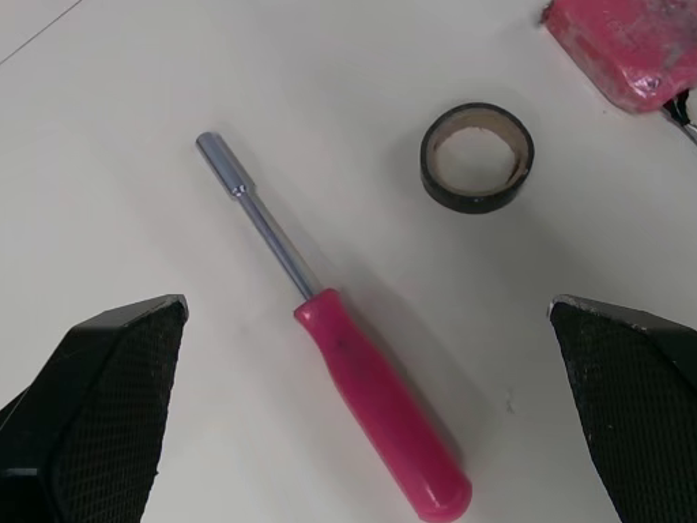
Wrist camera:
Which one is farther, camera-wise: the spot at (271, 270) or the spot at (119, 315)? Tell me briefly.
Looks like the spot at (271, 270).
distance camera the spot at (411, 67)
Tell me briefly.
It's roughly 22.7 centimetres from the lens.
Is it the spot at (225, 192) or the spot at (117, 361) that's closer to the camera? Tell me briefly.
That's the spot at (117, 361).
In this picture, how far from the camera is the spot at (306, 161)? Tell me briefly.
22.2 centimetres from the camera.
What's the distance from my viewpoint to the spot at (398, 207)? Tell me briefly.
Maybe 21.1 centimetres.
